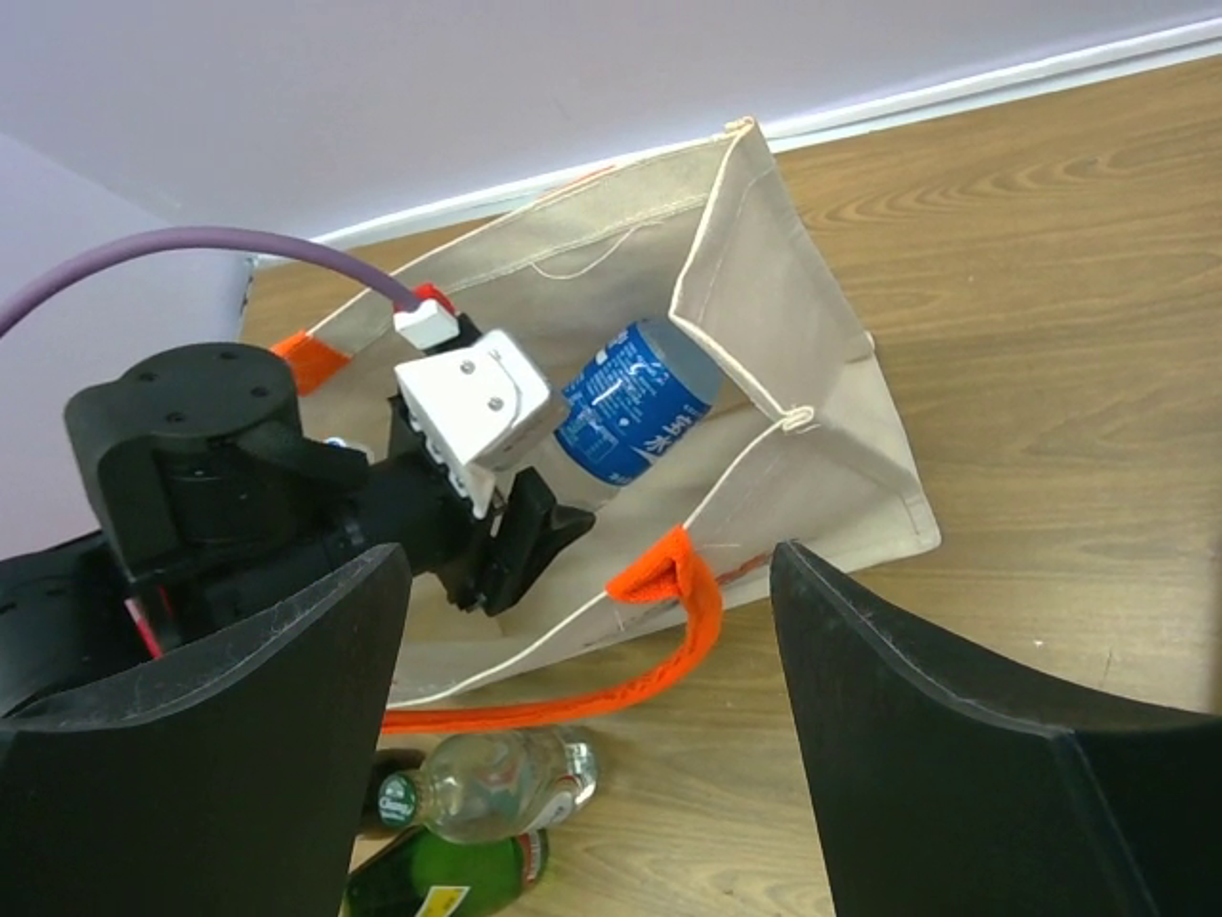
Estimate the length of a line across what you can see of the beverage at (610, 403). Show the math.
Physical span ~ 5.9 cm
Edges: (580, 371), (660, 456)
Span in pixels = sqrt((660 - 580)**2 + (456 - 371)**2) = 117 px
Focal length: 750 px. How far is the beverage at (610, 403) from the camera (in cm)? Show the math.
Depth = focal length * physical span / span in pixels = 750 * 5.9 / 117 = 37.8 cm
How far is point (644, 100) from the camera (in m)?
0.587
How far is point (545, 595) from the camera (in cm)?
56.6
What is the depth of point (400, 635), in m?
0.145
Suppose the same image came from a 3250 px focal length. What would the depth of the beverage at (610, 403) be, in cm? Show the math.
Depth = focal length * physical span / span in pixels = 3250 * 5.9 / 117 = 163.9 cm
